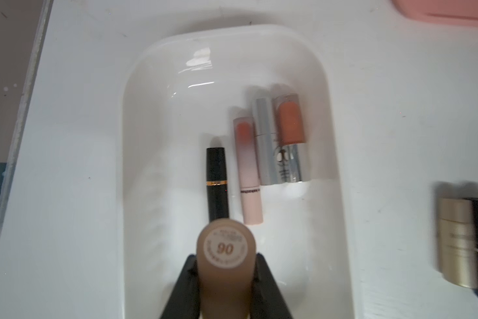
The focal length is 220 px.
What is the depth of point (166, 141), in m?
0.222
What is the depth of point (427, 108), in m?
0.206
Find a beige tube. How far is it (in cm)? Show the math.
Location: (226, 243)
Edge pixels: (198, 276), (252, 276)
Span in the image = 252 - 198 = 54 px
Real span ≈ 1.8 cm
Depth = focal length × real span / span in the image = 220 × 1.8 / 54 = 7.3 cm
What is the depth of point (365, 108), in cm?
21.2
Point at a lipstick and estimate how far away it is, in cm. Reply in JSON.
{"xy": [243, 123], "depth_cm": 20.3}
